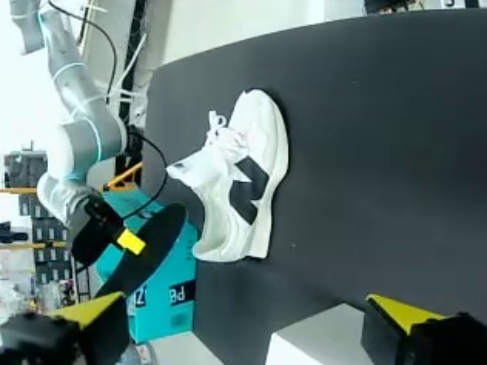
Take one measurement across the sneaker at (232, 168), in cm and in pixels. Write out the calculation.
Physical span ≈ 25.9 cm
Endpoints: (213, 111), (262, 257)
Span in pixels = sqrt((262 - 213)^2 + (257 - 111)^2) = 154 px
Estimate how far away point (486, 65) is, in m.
0.266
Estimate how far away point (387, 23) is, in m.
0.361
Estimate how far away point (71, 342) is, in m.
0.069
